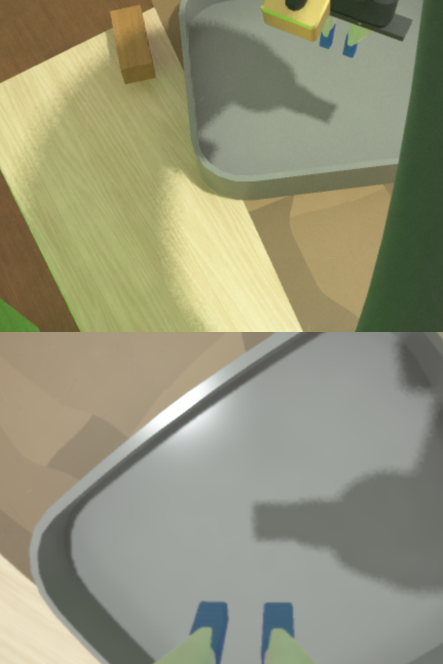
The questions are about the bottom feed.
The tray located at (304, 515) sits 24.7 centimeters from the camera.
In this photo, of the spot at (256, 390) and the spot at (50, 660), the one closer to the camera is the spot at (256, 390).
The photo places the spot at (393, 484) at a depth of 23.3 centimeters.
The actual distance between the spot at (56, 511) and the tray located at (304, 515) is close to 15.6 centimeters.
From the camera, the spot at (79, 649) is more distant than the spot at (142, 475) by 5.9 centimeters.
